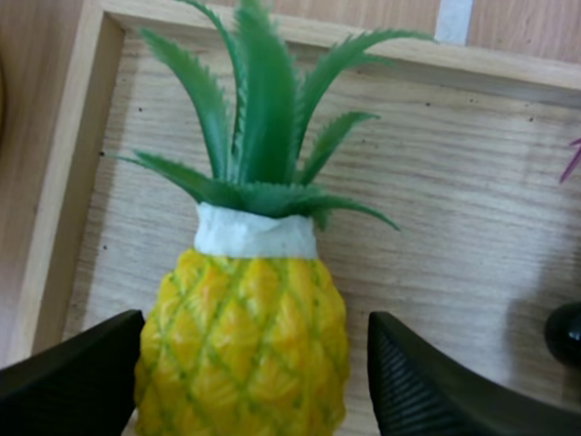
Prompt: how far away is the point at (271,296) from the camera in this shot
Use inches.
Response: 3.6

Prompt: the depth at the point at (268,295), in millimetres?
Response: 92

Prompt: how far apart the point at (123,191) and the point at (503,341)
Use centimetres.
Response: 14.8

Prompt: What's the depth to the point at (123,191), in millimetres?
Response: 152

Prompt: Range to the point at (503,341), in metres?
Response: 0.136

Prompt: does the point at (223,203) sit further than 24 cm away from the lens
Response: no

